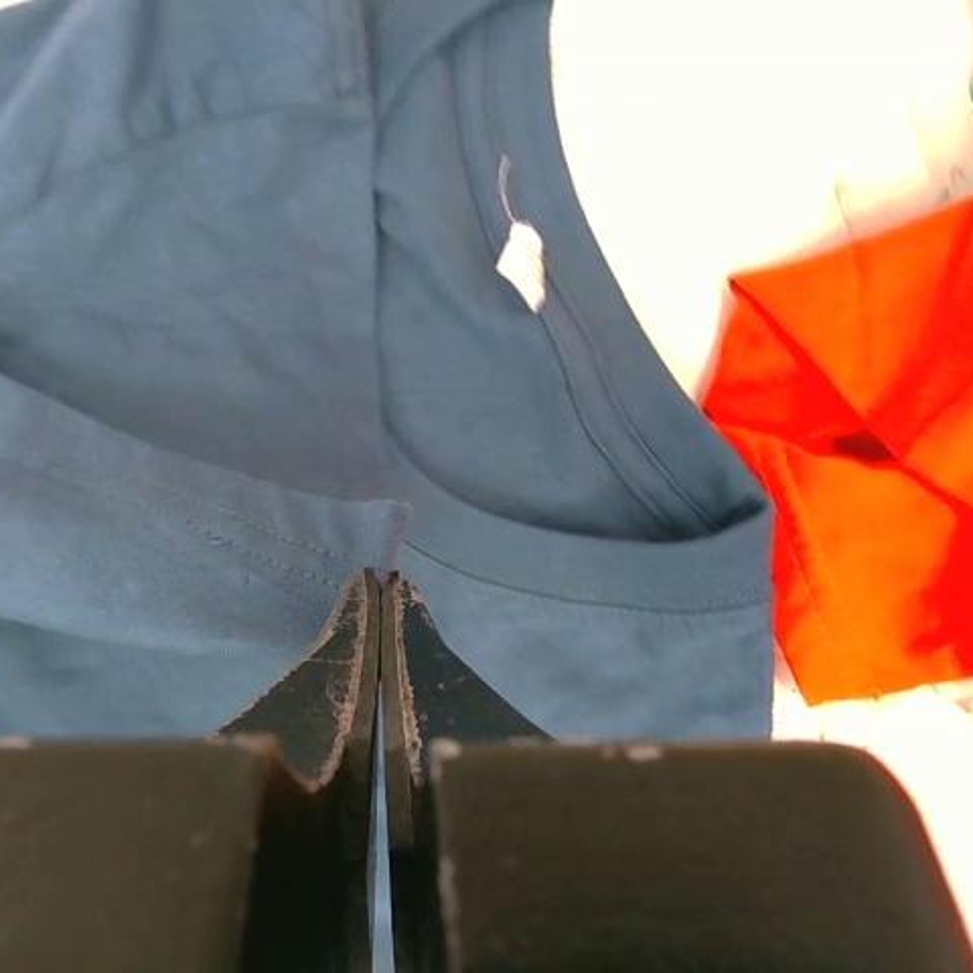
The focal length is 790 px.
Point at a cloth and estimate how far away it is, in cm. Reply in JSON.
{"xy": [880, 380], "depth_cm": 19.6}
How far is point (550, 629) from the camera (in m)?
0.22
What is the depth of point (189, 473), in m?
0.20
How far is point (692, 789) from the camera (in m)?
0.03
